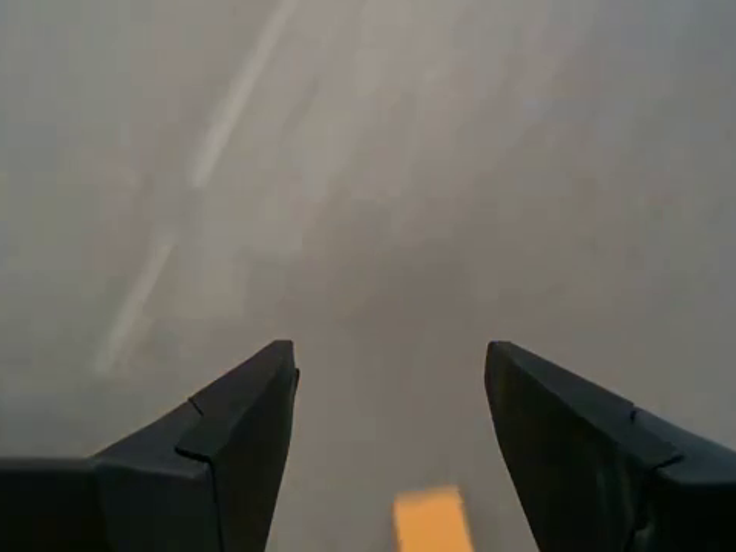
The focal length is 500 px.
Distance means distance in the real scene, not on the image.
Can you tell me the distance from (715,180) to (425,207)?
125 mm

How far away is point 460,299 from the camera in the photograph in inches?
8.73

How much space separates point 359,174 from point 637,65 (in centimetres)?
12.5

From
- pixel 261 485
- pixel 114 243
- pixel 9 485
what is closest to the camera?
pixel 9 485

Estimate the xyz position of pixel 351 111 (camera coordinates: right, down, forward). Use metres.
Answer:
(-0.007, -0.070, 0.212)

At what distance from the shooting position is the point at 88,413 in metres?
0.217

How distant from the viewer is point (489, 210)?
8.62 inches

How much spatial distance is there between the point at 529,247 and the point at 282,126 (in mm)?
119

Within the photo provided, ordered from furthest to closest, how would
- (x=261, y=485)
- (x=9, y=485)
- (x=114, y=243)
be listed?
(x=114, y=243)
(x=261, y=485)
(x=9, y=485)

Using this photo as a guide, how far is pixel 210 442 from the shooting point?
0.204ft

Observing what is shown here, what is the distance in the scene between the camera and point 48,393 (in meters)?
0.215

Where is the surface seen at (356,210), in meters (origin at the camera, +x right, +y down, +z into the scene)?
(-0.005, -0.028, 0.216)

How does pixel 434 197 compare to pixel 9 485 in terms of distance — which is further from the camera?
pixel 434 197

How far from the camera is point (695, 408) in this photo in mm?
232

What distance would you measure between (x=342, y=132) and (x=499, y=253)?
0.086 m

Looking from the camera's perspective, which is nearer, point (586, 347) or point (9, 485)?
point (9, 485)

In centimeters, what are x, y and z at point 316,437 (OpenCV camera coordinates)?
(-2.4, 7.4, 22.4)

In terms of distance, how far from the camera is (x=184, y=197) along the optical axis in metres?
0.211

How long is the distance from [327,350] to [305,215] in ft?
0.198

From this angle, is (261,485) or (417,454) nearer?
(261,485)

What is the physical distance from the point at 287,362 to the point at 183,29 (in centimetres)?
17.5

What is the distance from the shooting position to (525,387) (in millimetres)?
86

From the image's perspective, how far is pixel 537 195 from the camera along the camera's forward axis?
0.720 ft
